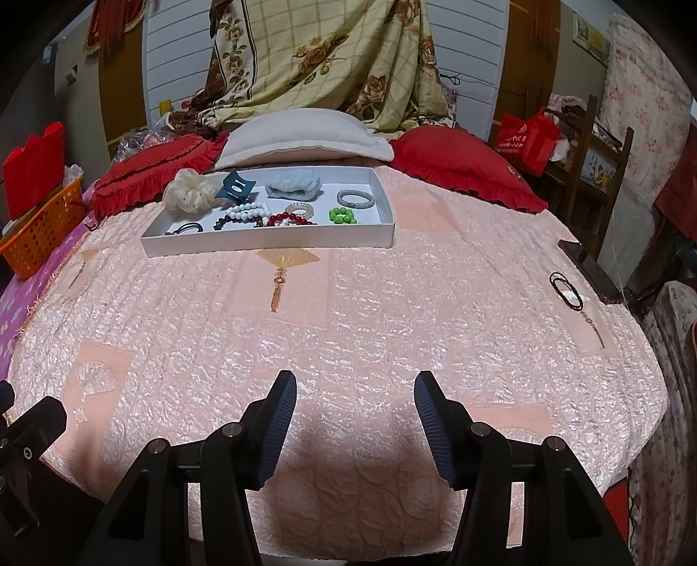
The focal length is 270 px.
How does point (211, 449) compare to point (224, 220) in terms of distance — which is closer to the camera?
point (211, 449)

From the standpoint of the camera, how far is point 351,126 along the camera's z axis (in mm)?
482

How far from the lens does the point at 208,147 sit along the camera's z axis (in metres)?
0.466

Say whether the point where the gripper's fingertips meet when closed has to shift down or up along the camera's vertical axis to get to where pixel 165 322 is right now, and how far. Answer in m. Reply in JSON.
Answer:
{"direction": "up", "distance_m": 0.023}

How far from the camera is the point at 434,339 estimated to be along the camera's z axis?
23.0 cm

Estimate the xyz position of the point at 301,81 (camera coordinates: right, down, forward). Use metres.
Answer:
(-0.191, -0.886, 0.754)

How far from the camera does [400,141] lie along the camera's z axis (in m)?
0.570

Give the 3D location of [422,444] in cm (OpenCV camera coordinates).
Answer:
(5.0, 9.5, 16.7)

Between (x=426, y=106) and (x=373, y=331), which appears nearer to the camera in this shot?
(x=373, y=331)

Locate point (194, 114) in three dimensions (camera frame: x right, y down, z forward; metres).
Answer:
(-0.642, -0.800, 0.746)

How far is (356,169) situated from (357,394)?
0.398m

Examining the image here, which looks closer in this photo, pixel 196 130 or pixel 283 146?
pixel 283 146

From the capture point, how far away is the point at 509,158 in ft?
3.029

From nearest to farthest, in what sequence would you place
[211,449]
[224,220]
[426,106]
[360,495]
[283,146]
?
[211,449] → [360,495] → [224,220] → [283,146] → [426,106]

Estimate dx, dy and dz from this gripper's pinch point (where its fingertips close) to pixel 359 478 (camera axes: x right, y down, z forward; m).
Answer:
(0.004, 0.074, 0.021)

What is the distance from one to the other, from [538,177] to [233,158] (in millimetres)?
1197

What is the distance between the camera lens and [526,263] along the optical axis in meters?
0.328

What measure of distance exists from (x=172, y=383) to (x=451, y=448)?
21.2 centimetres

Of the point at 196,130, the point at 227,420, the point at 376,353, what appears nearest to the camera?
the point at 227,420

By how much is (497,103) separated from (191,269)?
1.495m

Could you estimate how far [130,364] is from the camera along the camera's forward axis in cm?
18.7

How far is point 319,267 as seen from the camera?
288 millimetres

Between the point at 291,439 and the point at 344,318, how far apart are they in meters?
0.117

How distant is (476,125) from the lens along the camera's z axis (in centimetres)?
102.0

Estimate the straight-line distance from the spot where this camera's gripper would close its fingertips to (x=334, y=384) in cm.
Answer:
7.2

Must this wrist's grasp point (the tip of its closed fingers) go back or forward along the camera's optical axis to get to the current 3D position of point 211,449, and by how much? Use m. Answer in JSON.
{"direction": "back", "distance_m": 0.066}

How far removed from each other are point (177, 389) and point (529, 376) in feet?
1.013
